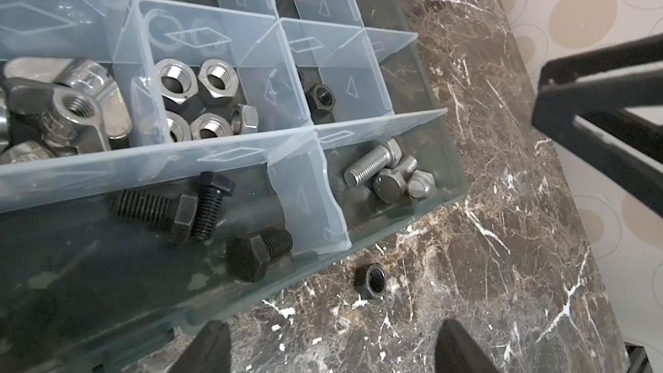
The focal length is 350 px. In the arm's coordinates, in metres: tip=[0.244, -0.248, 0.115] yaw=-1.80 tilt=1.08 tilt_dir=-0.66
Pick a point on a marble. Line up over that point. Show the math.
Marble: at (494, 263)
Where the gripper would land: (193, 340)
Gap right in the picture ~ 0.297 m
Gap up in the picture ~ 0.060 m
Picture right, in the arm's axes = (cos(yaw), sin(yaw)) = (cos(-1.80), sin(-1.80)) = (-0.227, -0.974)
Picture up, in the arm's axes = (-sin(yaw), cos(yaw)) = (0.974, -0.227)
Move = gap right * picture right + gap up * picture up = 0.297 * (-0.227, -0.974) + 0.060 * (0.974, -0.227) = (-0.009, -0.303) m
Target = tip + move = (0.244, -0.248) + (-0.009, -0.303) = (0.235, -0.551) m
Length of the move = sqrt((-0.009)**2 + (-0.303)**2) = 0.303 m
Lined up to begin with (within 0.02 m)? 0.303 >= 0.02, so no
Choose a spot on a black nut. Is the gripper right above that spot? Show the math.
Black nut: at (371, 277)
Where the gripper would land: (193, 340)
Gap right in the picture ~ 0.117 m
Gap up in the picture ~ 0.035 m
Picture right, in the arm's axes = (cos(yaw), sin(yaw)) = (cos(-1.80), sin(-1.80)) = (-0.227, -0.974)
Picture up, in the arm's axes = (-sin(yaw), cos(yaw)) = (0.974, -0.227)
Move = gap right * picture right + gap up * picture up = 0.117 * (-0.227, -0.974) + 0.035 * (0.974, -0.227) = (0.008, -0.122) m
Target = tip + move = (0.244, -0.248) + (0.008, -0.122) = (0.252, -0.370) m
Length of the move = sqrt(0.008**2 + (-0.122)**2) = 0.122 m
Lined up (within 0.02 m)? 0.122 >= 0.02, so no
